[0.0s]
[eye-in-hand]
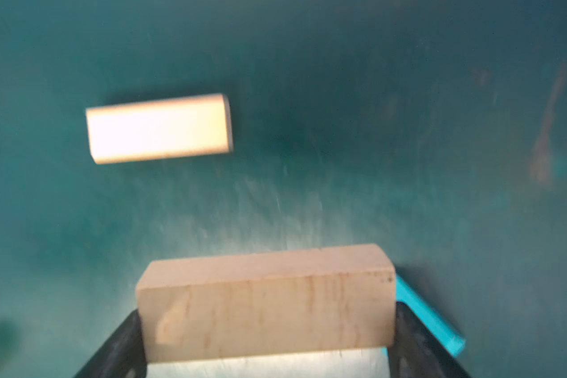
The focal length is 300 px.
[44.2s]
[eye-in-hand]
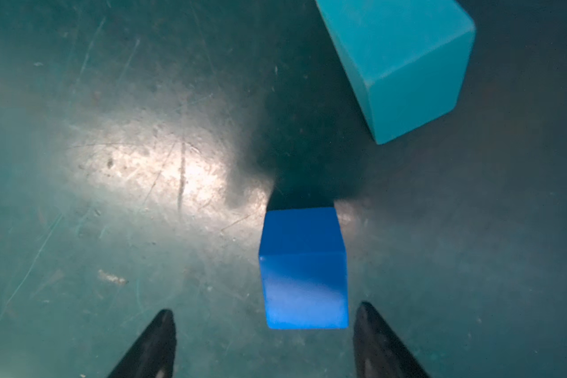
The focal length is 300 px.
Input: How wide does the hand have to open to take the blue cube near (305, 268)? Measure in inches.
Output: 1.2 inches
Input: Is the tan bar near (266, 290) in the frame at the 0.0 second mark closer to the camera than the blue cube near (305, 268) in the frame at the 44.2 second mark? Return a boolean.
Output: true
